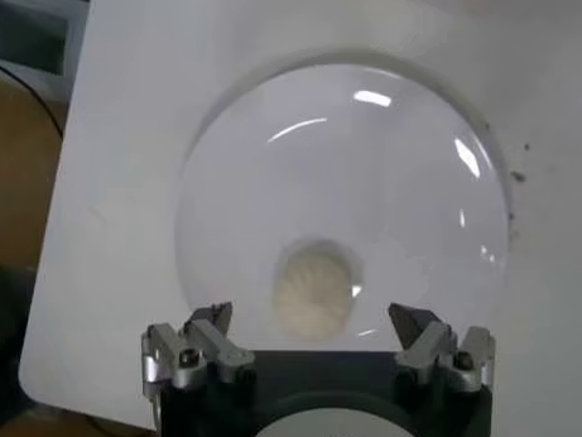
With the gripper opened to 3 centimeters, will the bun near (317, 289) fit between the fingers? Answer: No.
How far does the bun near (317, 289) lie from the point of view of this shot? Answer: ~382 millimeters.
